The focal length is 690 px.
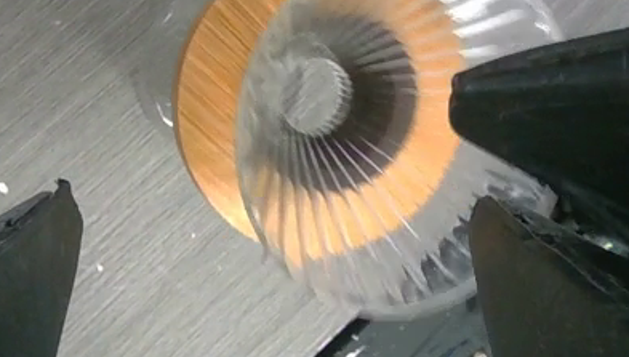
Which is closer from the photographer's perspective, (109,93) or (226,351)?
(109,93)

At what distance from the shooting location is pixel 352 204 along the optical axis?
22.9 centimetres

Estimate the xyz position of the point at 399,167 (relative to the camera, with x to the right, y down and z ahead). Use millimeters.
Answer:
(28, -4, 232)

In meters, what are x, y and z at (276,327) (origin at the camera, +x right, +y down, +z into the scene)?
(-0.022, 0.084, 0.400)

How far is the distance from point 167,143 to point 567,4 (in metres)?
0.260

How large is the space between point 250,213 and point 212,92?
0.038 m

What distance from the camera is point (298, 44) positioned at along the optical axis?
207 millimetres

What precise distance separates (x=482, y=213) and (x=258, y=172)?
8.3 cm

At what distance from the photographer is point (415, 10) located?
0.682ft

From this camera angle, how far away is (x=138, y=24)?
330mm

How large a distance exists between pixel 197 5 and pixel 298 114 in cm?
14.2

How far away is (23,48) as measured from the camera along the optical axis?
12.30 inches

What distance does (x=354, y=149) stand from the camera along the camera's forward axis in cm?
23.1

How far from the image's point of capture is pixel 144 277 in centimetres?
36.2

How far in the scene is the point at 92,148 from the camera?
0.336m

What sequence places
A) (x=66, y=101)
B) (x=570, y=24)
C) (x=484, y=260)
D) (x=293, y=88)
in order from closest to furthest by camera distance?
(x=484, y=260), (x=293, y=88), (x=66, y=101), (x=570, y=24)

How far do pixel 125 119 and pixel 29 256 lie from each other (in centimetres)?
22.8

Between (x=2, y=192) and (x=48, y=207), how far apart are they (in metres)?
0.219

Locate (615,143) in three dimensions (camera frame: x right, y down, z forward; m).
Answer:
(0.045, -0.005, 0.104)

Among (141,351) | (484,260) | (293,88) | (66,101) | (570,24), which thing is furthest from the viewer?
(570,24)

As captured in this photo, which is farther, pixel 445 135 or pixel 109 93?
pixel 109 93

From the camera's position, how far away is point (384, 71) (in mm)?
227
